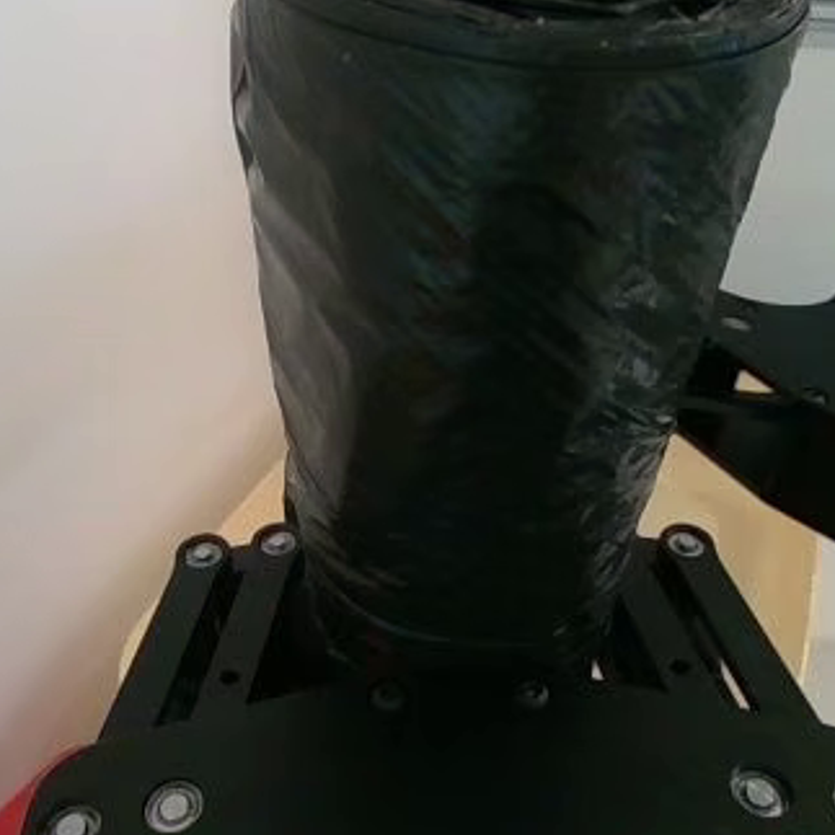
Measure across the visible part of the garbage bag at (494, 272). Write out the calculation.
True size ~ 4.4 cm
Edge pixels: (255, 232), (709, 308)
Size in pixels = sqrt((709 - 255)**2 + (308 - 232)**2) = 460 px
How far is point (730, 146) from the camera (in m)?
0.08
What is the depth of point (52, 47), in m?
0.34
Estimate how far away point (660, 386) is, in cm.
10.1
